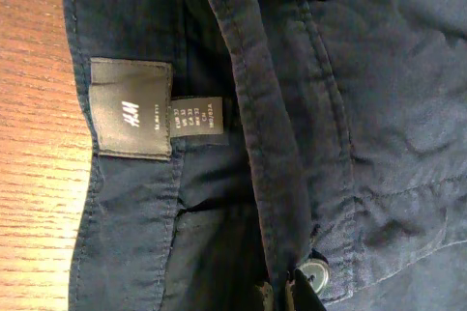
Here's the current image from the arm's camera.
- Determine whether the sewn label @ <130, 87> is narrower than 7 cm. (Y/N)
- Y.
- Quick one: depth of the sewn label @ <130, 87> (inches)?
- 4.9 in.
